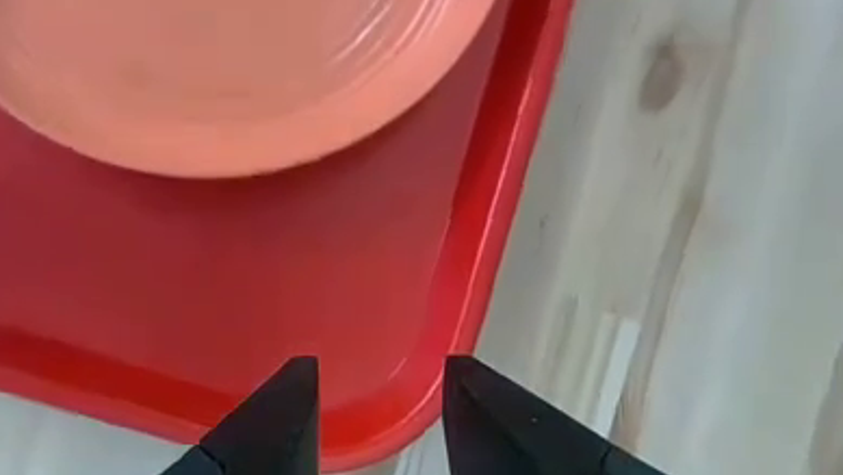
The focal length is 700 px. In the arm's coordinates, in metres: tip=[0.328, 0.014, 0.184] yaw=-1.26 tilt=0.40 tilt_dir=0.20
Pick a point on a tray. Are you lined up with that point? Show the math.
Tray: pixel (87, 285)
Going straight down, the gripper lands at: (331, 334)
Offset right in the image ≈ -0.104 m
Offset up in the image ≈ 0.022 m
Image right, in the arm's axes = (cos(yaw), sin(yaw)) = (cos(-1.26), sin(-1.26)) = (0.306, -0.952)
Image up, in the arm's axes = (-sin(yaw), cos(yaw)) = (0.952, 0.306)
Move = offset right × image right + offset up × image up = -0.104 × (0.306, -0.952) + 0.022 × (0.952, 0.306) = (-0.011, 0.106) m
New position = tip + move = (0.328, 0.014) + (-0.011, 0.106) = (0.317, 0.120) m
Distance to move = √((-0.011)² + 0.106²) = 0.107 m
Lined up (within 0.02 m)? 0.107 ≥ 0.02, so no
